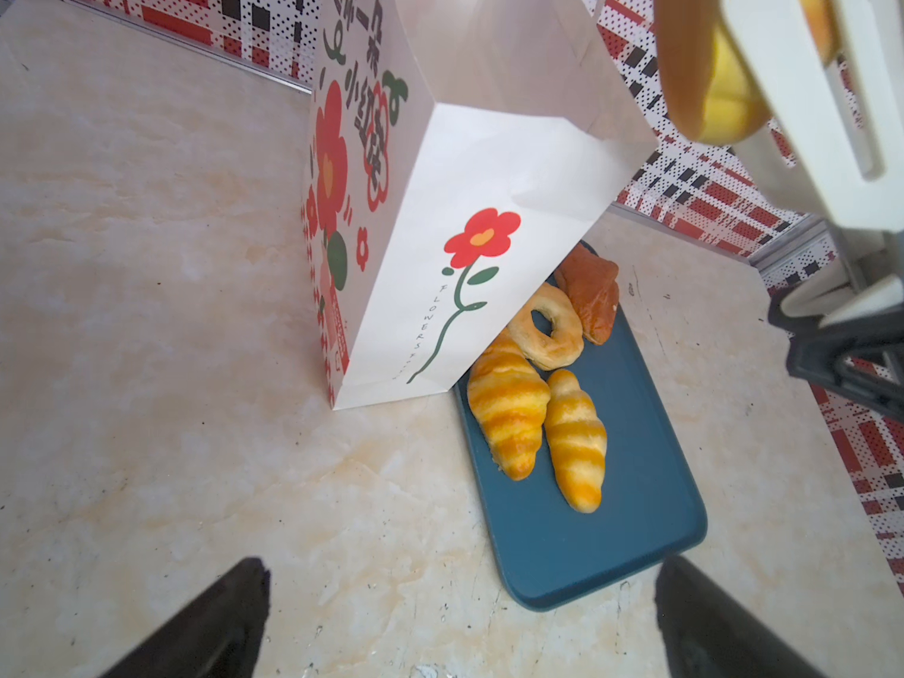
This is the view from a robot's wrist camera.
move needed by the fingertips to reach the white paper bag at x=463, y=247, gripper frame
1: 0.003 meters to the right, then 0.042 meters up, then 0.139 meters forward
2: 0.003 meters to the right, then 0.042 meters down, then 0.139 meters forward
Answer: 1: 0.003 meters to the right, then 0.042 meters up, then 0.139 meters forward
Tell me the sideways offset of the blue tray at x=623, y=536 relative to the end effector.
1: 0.165 meters to the left
2: 0.165 meters to the right
Answer: 2: 0.165 meters to the right
How far ahead of your fingertips is the blue tray, counting only the way the gripper faces?
1: 0.495 meters
2: 0.746 meters
3: 0.328 meters
4: 0.218 meters
Answer: 4: 0.218 meters
